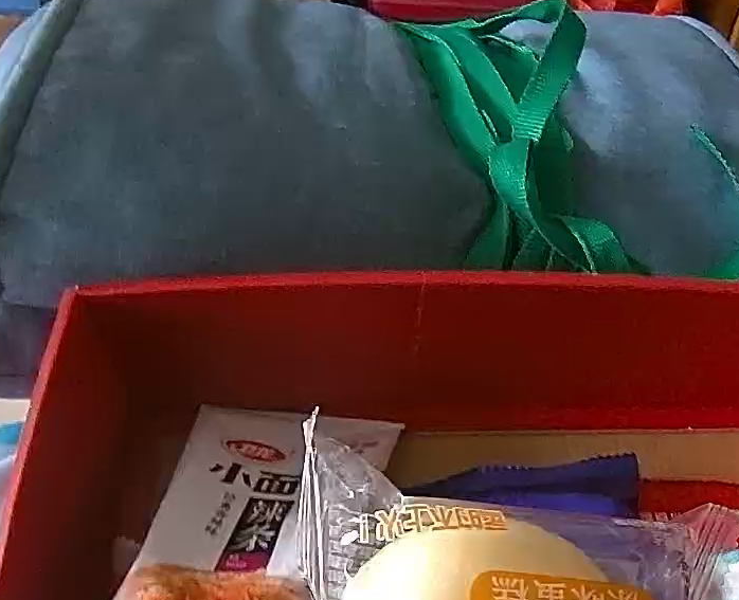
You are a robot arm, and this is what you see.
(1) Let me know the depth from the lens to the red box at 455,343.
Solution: Maybe 25.2 cm.
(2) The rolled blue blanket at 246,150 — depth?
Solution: Roughly 27.0 cm.
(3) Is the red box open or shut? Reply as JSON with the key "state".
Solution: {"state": "open"}
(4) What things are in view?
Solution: There is a grey-blue bundle of cloth tied with green ribbon, and a red box with a pale wrapped cake, a white packet, a dark blue packet and an orange-brown item inside.
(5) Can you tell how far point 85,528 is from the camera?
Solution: The depth is 21.9 cm.
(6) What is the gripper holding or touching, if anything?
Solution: Nothing that can be seen
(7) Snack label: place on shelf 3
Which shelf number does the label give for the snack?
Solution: The label says the snack goes on shelf 3.
